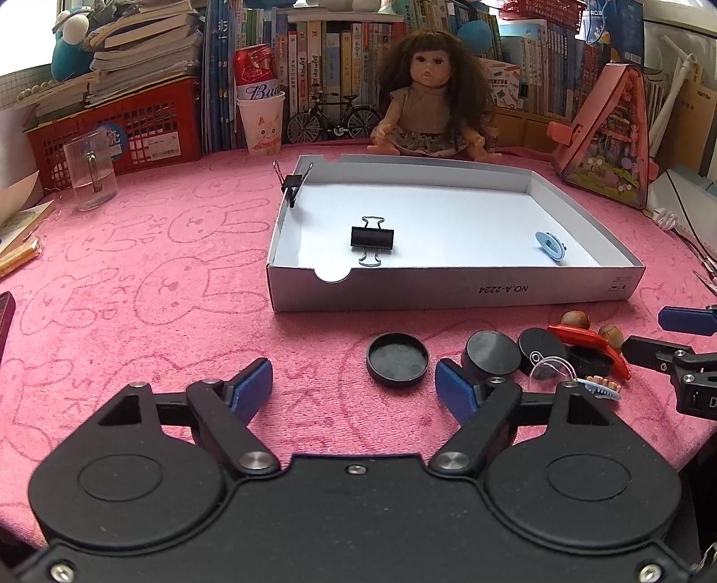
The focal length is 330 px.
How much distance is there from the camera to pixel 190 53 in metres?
0.388

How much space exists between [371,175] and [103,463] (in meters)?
0.376

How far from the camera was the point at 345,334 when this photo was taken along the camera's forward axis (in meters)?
0.193

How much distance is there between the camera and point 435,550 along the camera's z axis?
3.7cm

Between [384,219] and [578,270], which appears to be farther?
[384,219]

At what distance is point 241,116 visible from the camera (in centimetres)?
45.7

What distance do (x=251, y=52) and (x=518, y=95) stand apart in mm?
512

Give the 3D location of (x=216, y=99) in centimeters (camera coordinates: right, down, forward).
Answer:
(-23.8, -31.1, 47.1)

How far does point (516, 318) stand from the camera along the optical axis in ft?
0.679

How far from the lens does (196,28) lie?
0.384m

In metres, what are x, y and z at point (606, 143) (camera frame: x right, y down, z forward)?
(0.420, -0.235, 0.408)

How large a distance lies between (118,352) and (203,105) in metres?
0.472

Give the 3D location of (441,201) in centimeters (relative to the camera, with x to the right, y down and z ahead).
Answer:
(9.2, -8.8, 34.8)

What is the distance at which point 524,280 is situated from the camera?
199 mm

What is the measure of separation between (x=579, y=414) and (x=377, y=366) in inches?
4.23

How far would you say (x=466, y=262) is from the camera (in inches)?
10.04

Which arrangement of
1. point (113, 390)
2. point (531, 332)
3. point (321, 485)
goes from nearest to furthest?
point (321, 485), point (113, 390), point (531, 332)

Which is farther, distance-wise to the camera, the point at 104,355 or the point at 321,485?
the point at 104,355

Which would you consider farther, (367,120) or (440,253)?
(367,120)

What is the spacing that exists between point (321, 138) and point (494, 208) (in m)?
0.340

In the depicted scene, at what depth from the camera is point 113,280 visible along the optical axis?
0.737 feet

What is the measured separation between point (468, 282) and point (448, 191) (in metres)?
0.211

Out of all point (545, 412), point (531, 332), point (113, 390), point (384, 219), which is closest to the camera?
point (545, 412)
